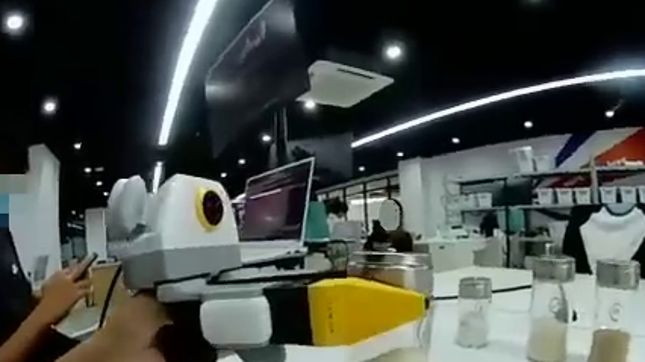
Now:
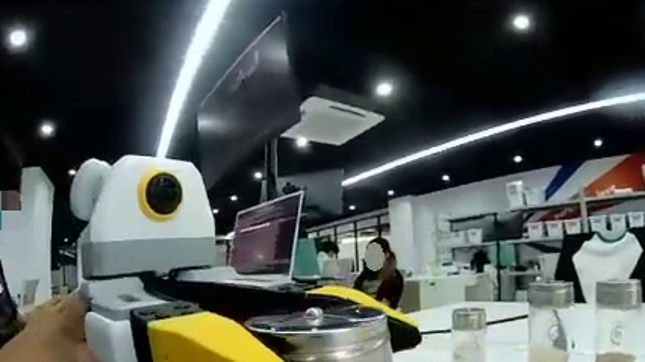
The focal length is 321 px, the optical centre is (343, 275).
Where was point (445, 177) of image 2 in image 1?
[455, 140]
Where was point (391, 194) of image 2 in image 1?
[400, 156]
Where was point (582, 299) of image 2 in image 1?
[587, 269]
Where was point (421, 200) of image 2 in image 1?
[431, 162]
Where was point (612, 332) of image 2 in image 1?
[611, 309]
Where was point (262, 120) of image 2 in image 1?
[271, 88]
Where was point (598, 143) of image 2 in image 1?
[610, 114]
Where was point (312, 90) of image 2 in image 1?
[321, 52]
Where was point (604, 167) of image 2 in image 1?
[616, 138]
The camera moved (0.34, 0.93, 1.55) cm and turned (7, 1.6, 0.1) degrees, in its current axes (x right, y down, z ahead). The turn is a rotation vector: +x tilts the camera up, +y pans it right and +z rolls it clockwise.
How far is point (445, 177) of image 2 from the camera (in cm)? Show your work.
Same point in image 1: (455, 140)
Lens distortion: too large to triangulate
Depth by eye ≈ 538.5 cm
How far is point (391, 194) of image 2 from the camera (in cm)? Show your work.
Same point in image 1: (400, 156)
Lens distortion: too large to triangulate
Depth by eye ≈ 575.1 cm
